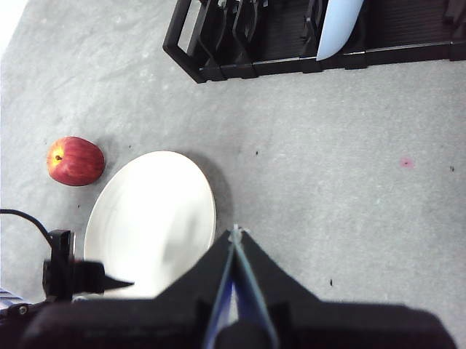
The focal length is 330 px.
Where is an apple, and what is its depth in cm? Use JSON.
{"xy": [75, 161], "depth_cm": 46.2}
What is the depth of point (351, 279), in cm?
30.2
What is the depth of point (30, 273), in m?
0.505
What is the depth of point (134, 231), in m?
0.438
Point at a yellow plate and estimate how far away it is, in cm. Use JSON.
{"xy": [149, 219], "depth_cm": 43.3}
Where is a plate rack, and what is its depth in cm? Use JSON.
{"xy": [219, 51], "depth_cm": 43.8}
